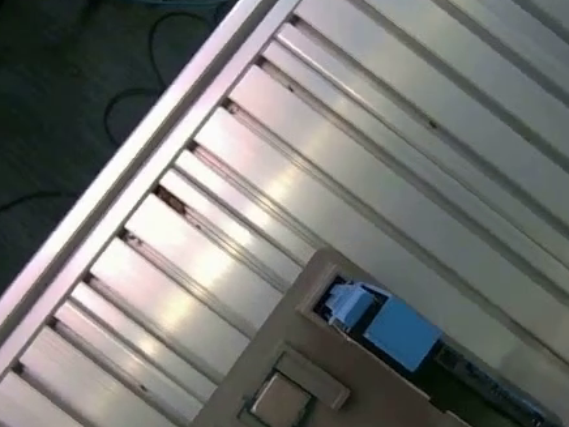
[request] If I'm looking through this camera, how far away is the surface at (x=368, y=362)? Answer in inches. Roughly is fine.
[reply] About 14 in.
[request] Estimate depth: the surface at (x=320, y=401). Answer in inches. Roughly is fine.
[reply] About 14 in.
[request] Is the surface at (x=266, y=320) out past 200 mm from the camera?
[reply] Yes.
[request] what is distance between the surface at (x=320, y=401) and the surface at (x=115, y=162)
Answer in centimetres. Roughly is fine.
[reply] About 22 cm.
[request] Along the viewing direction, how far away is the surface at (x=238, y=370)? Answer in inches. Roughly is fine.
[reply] About 14 in.
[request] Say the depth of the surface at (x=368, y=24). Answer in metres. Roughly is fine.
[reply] About 0.39 m.
